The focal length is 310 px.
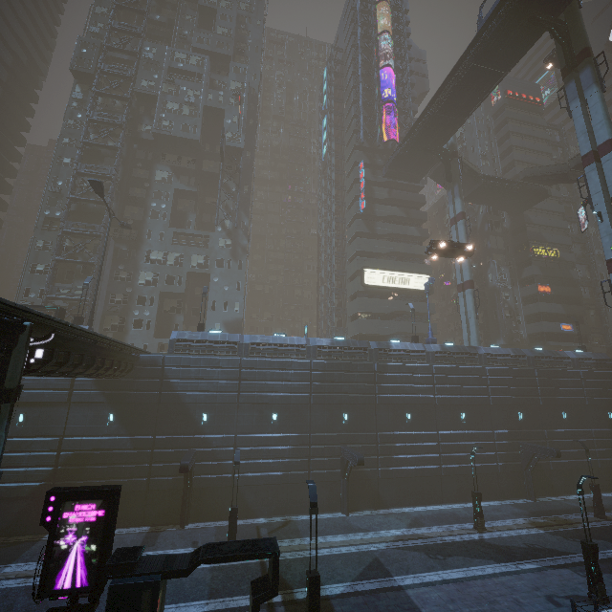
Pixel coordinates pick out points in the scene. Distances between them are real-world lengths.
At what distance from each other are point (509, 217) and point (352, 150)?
29.8 m

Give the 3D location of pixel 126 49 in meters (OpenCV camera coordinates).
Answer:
(-25.36, -36.32, 43.28)

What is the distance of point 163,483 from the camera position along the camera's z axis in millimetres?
22266

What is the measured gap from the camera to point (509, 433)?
96.6 feet

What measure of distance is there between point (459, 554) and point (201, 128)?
2084 inches

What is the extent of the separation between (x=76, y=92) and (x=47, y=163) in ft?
116

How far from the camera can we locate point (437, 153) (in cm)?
4112

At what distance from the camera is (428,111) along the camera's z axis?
3650cm

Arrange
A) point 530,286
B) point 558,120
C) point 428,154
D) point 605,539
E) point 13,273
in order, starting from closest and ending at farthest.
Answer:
point 605,539 < point 428,154 < point 530,286 < point 13,273 < point 558,120

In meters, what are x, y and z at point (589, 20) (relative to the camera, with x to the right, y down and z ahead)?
(63.41, -63.84, 68.44)

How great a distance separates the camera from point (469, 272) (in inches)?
1432

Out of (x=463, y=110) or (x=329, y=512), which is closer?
(x=329, y=512)

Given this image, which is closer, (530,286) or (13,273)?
(530,286)

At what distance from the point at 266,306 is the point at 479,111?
5466 centimetres

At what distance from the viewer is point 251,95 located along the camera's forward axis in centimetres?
4934

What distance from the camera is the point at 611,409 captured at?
109 ft

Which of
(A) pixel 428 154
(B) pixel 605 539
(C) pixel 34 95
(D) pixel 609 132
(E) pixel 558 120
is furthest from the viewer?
(E) pixel 558 120

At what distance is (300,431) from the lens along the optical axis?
83.4 ft

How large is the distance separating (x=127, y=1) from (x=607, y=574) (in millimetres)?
79181

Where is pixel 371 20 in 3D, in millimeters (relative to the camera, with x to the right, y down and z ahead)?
(11352, -49468, 53031)

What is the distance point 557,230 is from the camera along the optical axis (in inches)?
2029

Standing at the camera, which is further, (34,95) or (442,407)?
(34,95)

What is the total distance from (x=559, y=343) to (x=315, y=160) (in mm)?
65481
